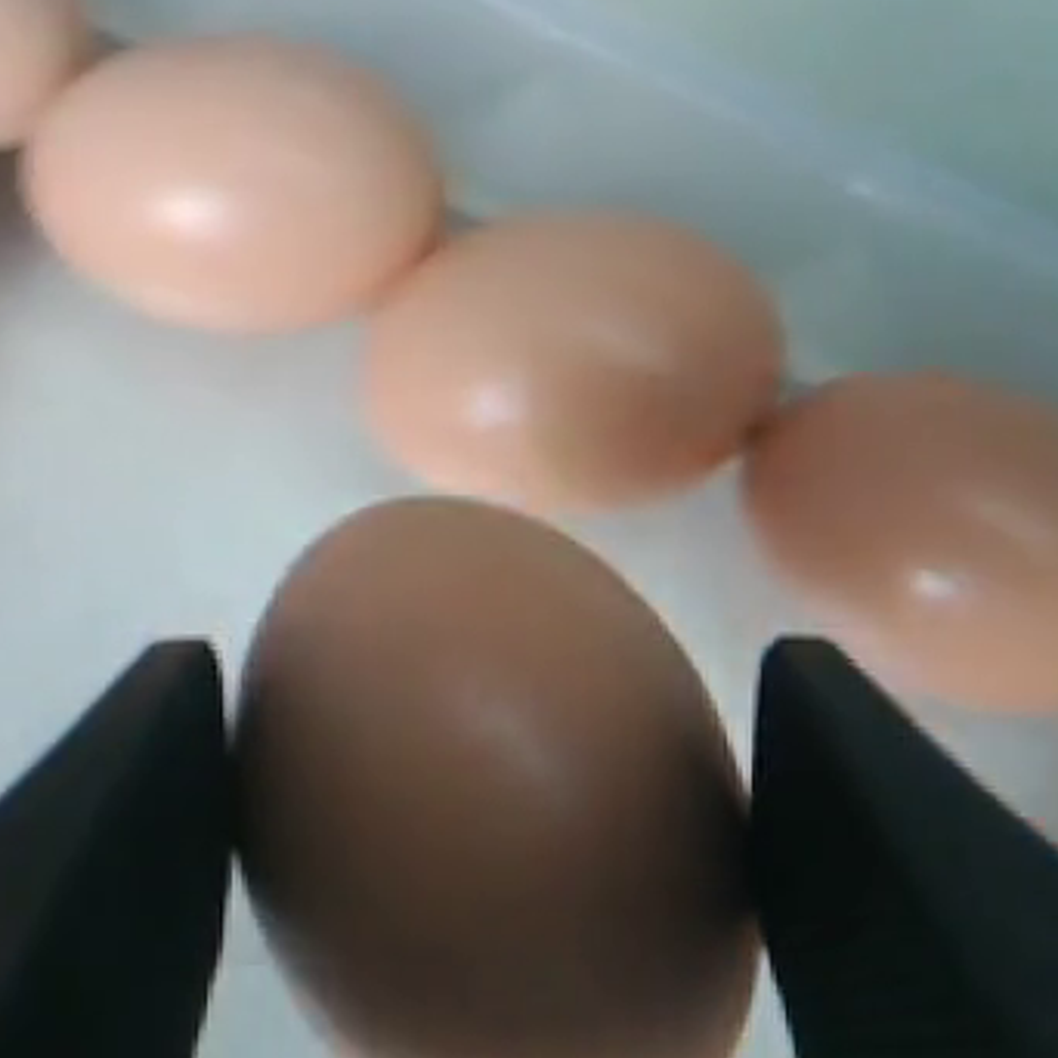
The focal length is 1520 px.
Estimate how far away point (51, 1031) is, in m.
0.076
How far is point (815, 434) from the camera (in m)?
0.201
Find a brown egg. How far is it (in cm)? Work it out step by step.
Location: (994, 561)
Opposite edges: (926, 690), (1011, 393)
Size in pixels = sqrt((1011 - 926)^2 + (690 - 393)^2) = 309 px
Actual size: about 4.0 cm
Depth = focal length * actual size / size in pixels = 1520 * 4.0 / 309 = 19.7 cm
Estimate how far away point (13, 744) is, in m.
0.218
